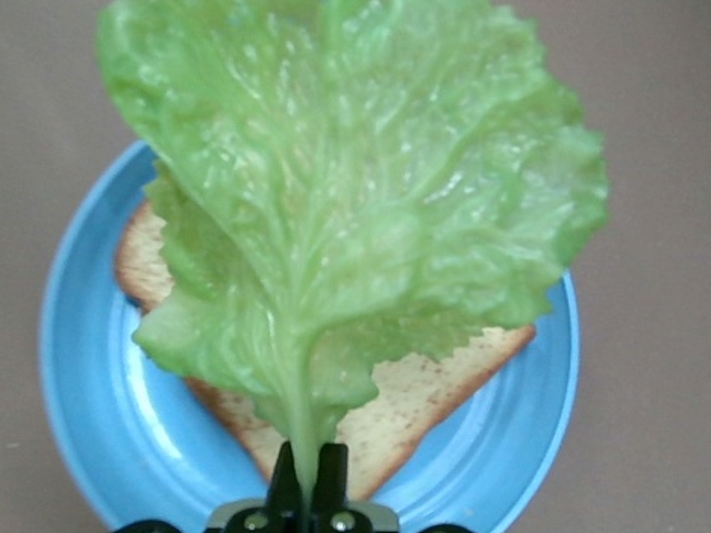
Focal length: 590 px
Input: Estimate the distance between the camera and the leaf at [353, 205].
1: 2.5 centimeters
2: 26.1 centimeters
3: 5.5 centimeters
4: 12.0 centimeters
Output: 4
Input: The spot at pixel [544, 495] closer than the spot at pixel [334, 238]?
1: No
2: Yes
Output: 1
Input: how far away is the spot at pixel [663, 112] from the camera in this shot
1: 88.3 centimeters
2: 28.0 centimeters
3: 49.7 centimeters
Output: 2
